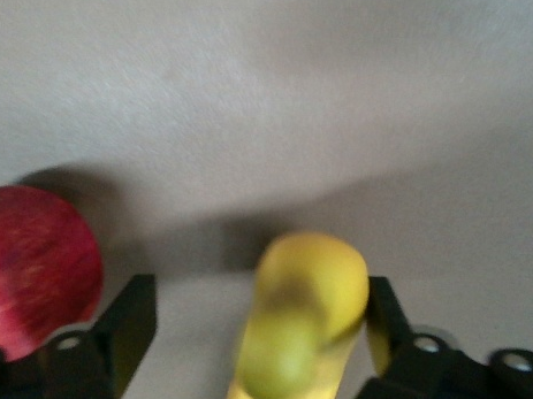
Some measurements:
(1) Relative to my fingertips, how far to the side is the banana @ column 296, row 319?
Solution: That's 13 millimeters to the right.
